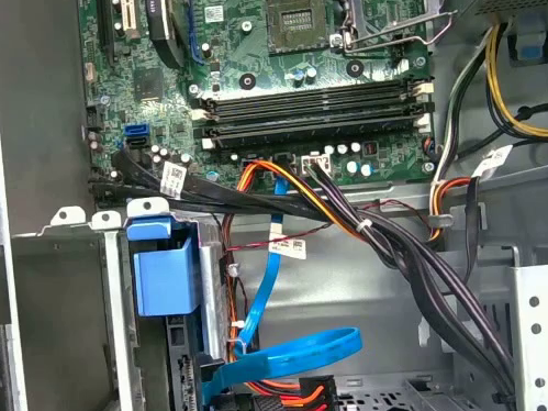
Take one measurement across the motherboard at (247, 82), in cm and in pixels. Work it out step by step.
Real size ≈ 23.9 cm
Edges: (85, 82), (428, 82)
Apparent size = 428 − 85 = 343 px
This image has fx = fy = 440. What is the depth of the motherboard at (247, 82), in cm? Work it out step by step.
Distance from the camera = focal length × real size / apparent size = 440 × 23.9 / 343 = 30.7 cm
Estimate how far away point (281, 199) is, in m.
0.26
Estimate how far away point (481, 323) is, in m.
0.20
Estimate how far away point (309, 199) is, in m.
0.26
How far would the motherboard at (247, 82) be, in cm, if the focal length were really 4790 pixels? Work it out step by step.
Distance from the camera = focal length × real size / apparent size = 4790 × 23.9 / 343 = 333.8 cm
